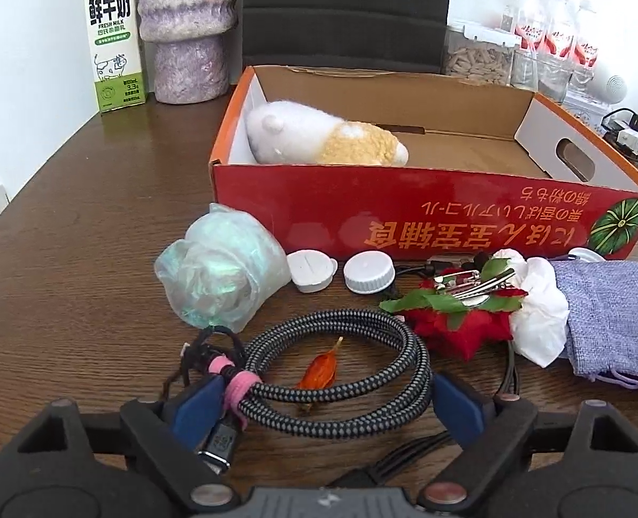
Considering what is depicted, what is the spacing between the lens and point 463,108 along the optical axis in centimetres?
41.2

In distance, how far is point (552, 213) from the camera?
232 mm

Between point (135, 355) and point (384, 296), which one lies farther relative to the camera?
point (384, 296)

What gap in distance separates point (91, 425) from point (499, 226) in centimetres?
24.1

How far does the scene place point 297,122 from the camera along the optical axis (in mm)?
269

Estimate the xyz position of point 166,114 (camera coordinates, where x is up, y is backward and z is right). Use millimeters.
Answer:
(189, -471, -199)

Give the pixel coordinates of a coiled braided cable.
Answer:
(333,366)

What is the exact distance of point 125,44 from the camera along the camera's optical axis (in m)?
0.45

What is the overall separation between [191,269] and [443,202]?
0.14m

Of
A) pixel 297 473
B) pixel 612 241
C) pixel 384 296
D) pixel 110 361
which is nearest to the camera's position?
pixel 297 473

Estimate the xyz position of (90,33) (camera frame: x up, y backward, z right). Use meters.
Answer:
(0.314, -0.419, -0.315)

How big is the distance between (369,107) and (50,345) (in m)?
0.37

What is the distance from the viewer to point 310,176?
204mm

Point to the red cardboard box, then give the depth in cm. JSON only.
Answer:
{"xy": [440, 200], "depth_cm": 22.1}

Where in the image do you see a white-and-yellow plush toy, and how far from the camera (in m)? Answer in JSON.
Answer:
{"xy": [323, 139], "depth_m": 0.266}

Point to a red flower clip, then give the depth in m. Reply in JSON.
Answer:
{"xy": [462, 302], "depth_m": 0.187}

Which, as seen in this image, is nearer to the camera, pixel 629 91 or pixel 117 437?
pixel 117 437

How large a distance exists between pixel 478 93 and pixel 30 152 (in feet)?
2.58

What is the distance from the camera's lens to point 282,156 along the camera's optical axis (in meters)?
0.27

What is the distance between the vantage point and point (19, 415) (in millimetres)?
158

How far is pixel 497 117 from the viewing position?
1.368 ft

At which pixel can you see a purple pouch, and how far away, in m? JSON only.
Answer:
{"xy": [628, 318], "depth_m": 0.186}
